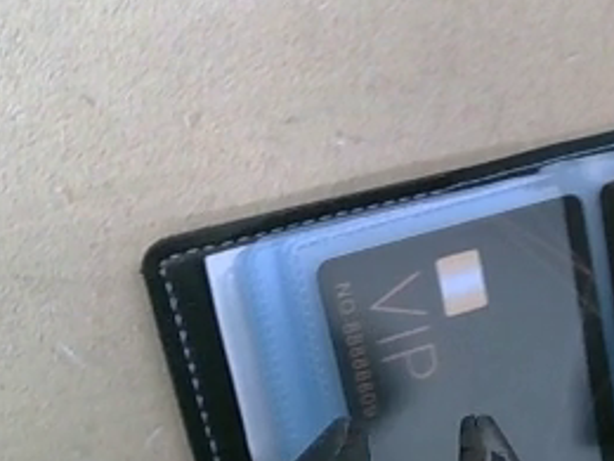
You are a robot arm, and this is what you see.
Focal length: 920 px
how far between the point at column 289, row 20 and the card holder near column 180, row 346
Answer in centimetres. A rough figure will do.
That's roughly 6 cm.
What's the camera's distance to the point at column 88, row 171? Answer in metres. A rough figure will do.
Around 0.16 m.
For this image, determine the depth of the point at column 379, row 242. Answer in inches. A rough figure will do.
The depth is 7 in.
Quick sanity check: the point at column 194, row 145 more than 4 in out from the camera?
yes
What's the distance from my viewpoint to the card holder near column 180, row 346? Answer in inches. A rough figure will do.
Roughly 6 in from the viewpoint.
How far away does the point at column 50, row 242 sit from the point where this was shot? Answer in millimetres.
The point at column 50, row 242 sits about 162 mm away.
